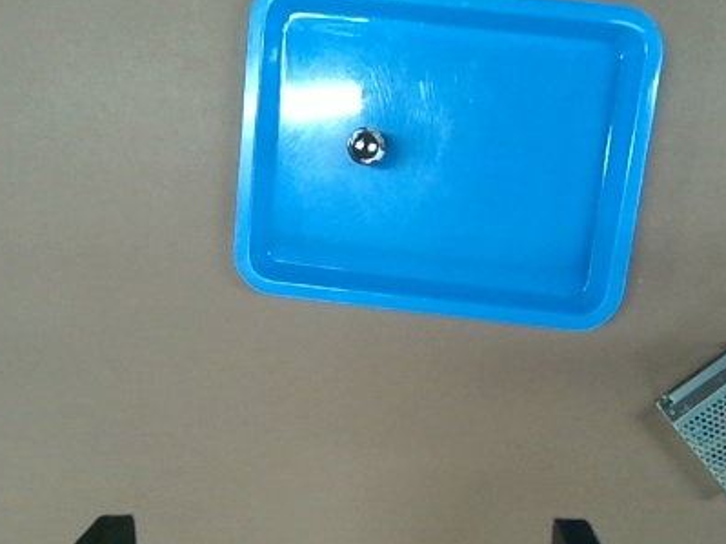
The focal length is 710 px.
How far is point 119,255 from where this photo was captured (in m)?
0.652

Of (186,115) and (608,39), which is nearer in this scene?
(608,39)

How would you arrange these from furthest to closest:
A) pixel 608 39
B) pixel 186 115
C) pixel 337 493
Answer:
pixel 337 493 → pixel 186 115 → pixel 608 39

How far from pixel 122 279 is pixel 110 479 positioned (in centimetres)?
19.9

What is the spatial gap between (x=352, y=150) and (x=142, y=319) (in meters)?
0.257

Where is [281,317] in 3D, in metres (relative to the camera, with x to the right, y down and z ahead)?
(-0.074, 0.042, 0.647)

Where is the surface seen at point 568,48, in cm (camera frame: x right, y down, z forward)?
(17.2, -18.7, 58.7)

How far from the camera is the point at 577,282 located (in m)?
0.614

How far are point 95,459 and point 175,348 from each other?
14.1 cm

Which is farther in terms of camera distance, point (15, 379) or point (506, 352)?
point (15, 379)

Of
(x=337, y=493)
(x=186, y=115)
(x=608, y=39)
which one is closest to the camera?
(x=608, y=39)

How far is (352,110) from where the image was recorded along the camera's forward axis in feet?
2.007

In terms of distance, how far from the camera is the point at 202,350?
0.658 meters

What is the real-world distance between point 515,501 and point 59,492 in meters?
0.444

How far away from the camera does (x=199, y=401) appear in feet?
2.186

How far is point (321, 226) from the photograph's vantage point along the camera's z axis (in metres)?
0.629

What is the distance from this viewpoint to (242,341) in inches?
25.74

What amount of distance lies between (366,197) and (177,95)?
0.188m

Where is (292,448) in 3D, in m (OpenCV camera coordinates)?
(-0.067, 0.167, 0.665)

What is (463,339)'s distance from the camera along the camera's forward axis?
2.081 ft

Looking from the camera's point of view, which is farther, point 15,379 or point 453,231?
point 15,379

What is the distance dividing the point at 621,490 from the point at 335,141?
0.413m

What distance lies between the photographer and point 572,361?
0.628m
